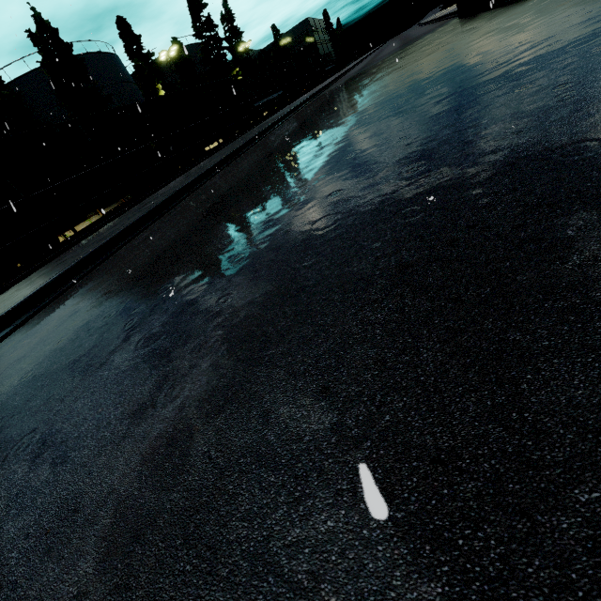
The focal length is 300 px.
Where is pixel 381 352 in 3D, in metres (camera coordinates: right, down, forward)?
(0.34, 0.22, 1.25)

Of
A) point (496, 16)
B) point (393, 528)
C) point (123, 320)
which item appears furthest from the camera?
point (496, 16)

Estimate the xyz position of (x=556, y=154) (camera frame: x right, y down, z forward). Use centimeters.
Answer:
(154, -88, 181)

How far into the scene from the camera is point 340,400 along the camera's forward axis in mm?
1157

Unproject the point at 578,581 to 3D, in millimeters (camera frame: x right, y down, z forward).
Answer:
(547, 553, 590)

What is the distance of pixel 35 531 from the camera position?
1351 mm

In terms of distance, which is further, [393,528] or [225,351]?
[225,351]

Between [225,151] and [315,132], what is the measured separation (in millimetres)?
9795

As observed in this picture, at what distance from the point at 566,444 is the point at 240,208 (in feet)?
15.0

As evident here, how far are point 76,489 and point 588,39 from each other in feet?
19.5

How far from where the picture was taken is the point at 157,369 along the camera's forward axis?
6.48 ft

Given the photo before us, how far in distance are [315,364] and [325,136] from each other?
625 cm

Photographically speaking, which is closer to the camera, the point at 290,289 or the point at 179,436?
the point at 179,436

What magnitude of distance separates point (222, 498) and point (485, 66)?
635 cm

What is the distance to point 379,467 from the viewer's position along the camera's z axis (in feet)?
2.99

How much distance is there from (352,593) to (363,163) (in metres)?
3.65

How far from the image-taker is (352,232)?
88.0 inches

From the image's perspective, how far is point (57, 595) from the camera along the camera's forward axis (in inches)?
41.8

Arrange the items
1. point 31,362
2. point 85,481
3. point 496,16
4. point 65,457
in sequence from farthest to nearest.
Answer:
point 496,16 → point 31,362 → point 65,457 → point 85,481

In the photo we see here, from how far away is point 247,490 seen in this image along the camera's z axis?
104 centimetres

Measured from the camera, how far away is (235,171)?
8.98 meters

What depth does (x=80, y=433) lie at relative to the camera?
70.9 inches
